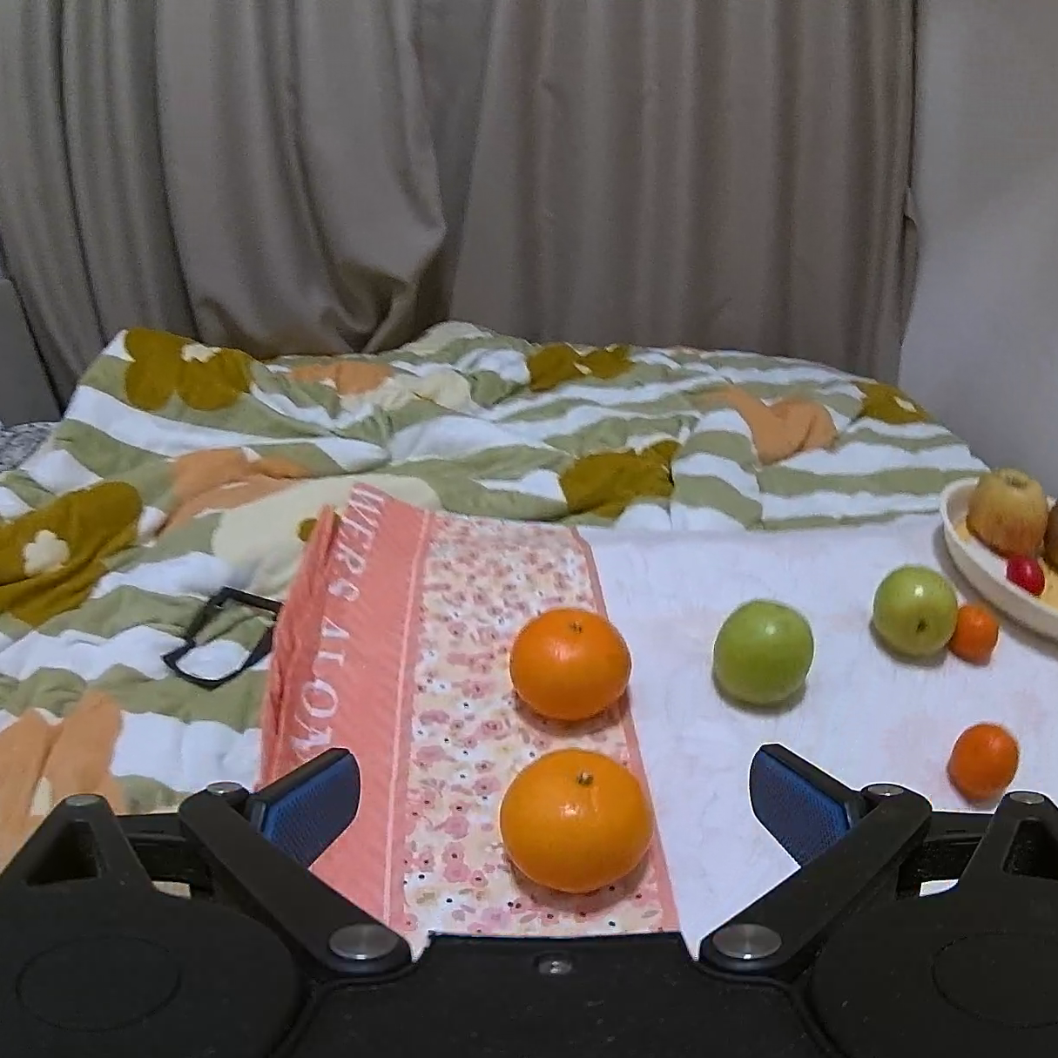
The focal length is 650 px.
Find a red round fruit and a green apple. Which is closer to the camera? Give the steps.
Red round fruit: at (1022, 568), depth ≈ 38.4 cm
Green apple: at (761, 662), depth ≈ 30.8 cm
Compare the depths: 30.8 < 38.4
Closer to the camera: green apple
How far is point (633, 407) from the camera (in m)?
1.068
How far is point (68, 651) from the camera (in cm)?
60.4
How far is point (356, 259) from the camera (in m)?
1.146
